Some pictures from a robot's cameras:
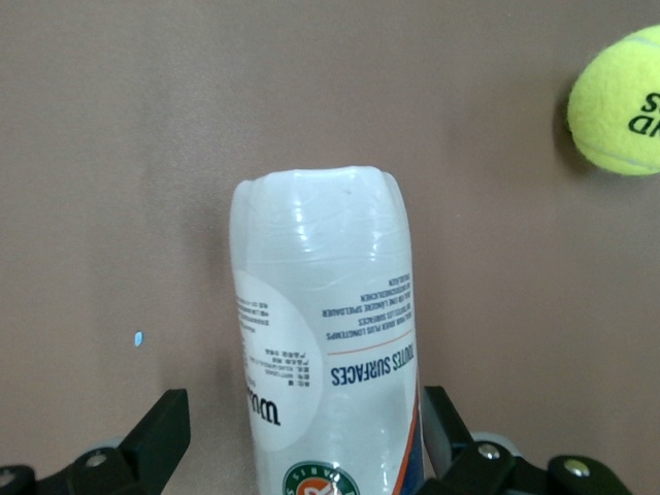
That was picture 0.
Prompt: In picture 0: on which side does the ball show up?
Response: right

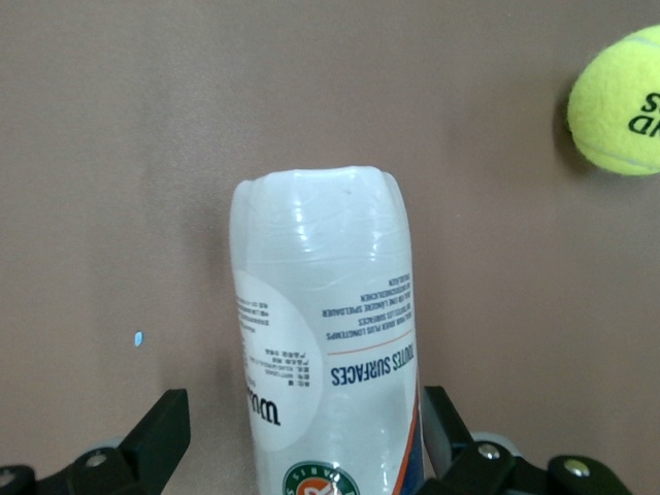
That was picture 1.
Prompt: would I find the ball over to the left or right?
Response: right

